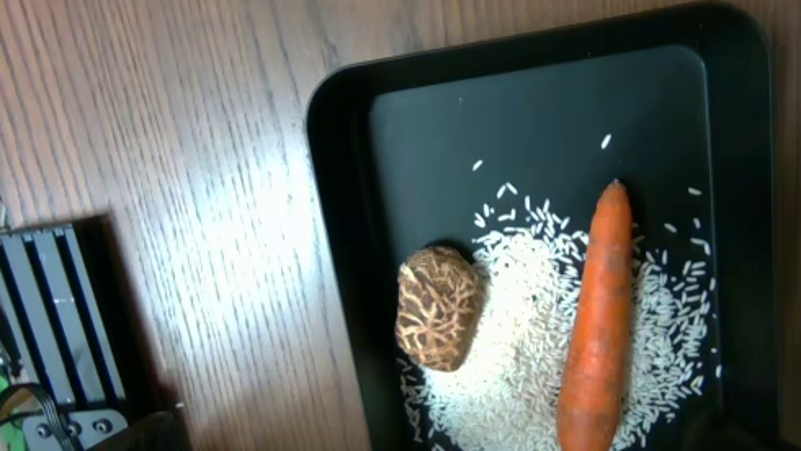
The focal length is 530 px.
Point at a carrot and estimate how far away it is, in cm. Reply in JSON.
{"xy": [599, 355], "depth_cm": 25.0}
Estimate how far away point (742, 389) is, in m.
0.254
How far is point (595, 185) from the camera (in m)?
0.253
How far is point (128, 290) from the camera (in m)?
0.307
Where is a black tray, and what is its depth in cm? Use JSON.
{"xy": [653, 79], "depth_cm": 23.9}
